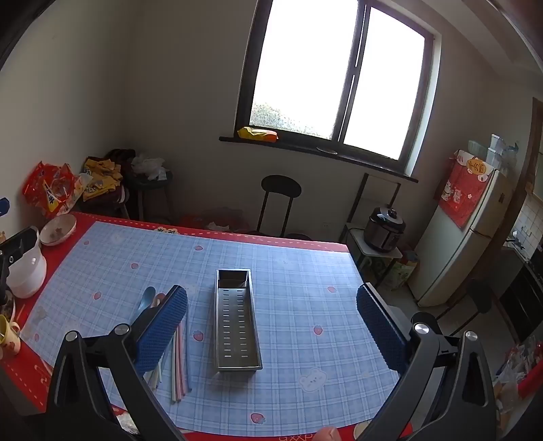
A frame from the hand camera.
Q: distance from camera to the blue spoon at (x=147, y=299)? Answer in inches.
A: 17.8 inches.
Q: From pixel (x=243, y=73), how far is the chopsticks at (x=180, y=366)? Answer in inches.
A: 56.8 inches.
Q: Which one's further back, the steel tray at (x=236, y=319) or the black stool at (x=281, y=185)?
A: The black stool.
Q: Camera-wise, the rice cooker at (x=385, y=229) or the chopsticks at (x=180, y=366), which is closer?
A: The chopsticks.
